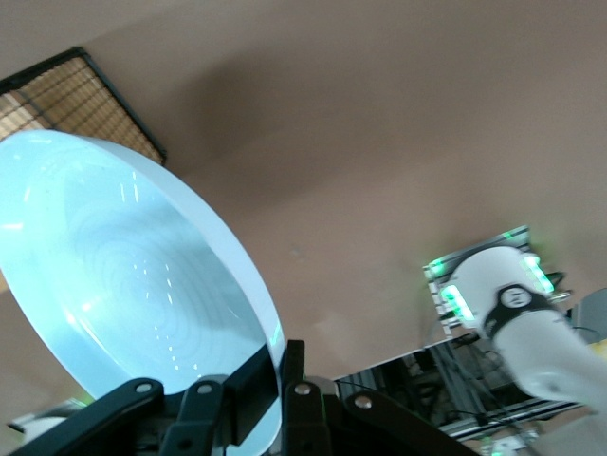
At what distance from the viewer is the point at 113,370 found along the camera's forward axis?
8.19 inches

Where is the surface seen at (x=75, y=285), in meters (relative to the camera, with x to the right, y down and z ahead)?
(-0.124, 0.030, 0.196)

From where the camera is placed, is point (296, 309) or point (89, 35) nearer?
point (89, 35)

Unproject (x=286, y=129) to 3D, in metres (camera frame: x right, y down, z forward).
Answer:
(-0.026, -0.137, 0.503)

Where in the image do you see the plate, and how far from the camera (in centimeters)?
(123, 295), 19.4 centimeters

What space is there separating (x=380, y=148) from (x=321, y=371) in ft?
1.834

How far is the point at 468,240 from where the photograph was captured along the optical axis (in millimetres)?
662

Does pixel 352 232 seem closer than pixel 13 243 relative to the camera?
No

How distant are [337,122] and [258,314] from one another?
1.374ft

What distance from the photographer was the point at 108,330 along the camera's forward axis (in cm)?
20.6

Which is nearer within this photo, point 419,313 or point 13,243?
point 13,243

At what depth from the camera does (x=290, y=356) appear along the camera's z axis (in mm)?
141

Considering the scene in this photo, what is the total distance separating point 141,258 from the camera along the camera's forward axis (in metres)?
0.176

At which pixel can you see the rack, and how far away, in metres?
(82, 105), 0.388 metres

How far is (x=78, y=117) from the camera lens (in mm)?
377

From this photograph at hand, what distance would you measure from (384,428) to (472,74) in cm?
50.7

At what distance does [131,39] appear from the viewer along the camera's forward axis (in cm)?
41.9

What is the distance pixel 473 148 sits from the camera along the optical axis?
55.1cm

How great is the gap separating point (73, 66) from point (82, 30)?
4.8 cm
